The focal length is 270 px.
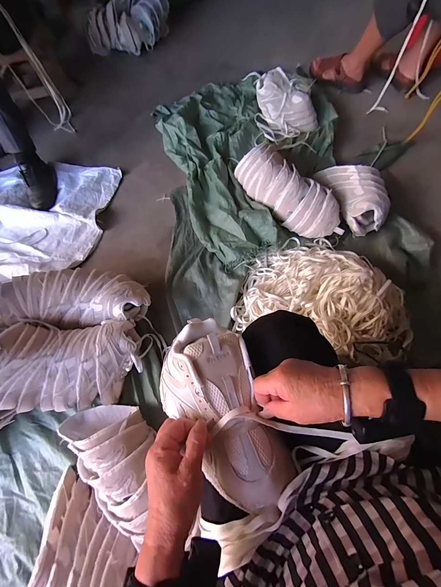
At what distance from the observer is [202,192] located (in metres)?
1.04

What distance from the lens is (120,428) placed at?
59.6 centimetres

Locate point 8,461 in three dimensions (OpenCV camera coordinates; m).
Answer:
(-0.595, 0.472, 0.750)

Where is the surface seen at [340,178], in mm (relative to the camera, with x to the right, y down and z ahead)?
(407, -390, 904)

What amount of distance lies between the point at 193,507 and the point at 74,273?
687mm

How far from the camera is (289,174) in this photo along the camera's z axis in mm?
859

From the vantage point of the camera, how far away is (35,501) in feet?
2.31

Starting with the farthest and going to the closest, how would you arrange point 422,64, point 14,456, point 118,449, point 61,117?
point 61,117, point 422,64, point 14,456, point 118,449

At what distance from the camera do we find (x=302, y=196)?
2.797 feet

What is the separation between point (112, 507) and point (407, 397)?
61.0 cm

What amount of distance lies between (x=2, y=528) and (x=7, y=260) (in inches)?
33.44

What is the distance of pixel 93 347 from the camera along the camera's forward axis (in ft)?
2.30

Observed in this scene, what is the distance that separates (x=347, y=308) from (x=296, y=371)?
1.613 ft

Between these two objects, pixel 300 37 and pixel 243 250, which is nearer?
pixel 243 250

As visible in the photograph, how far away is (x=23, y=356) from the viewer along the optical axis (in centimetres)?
66.9

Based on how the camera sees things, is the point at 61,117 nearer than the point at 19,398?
No

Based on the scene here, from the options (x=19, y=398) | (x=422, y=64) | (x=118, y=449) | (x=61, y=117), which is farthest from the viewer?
(x=61, y=117)

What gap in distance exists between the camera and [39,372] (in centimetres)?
69.1

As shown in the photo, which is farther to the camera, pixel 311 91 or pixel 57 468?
pixel 311 91

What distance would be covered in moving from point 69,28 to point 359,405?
2274 mm

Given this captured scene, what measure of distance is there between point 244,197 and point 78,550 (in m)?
1.04

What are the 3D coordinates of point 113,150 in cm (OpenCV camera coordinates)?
(-50.0, -66.7, 125.0)

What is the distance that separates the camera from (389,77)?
1029 millimetres
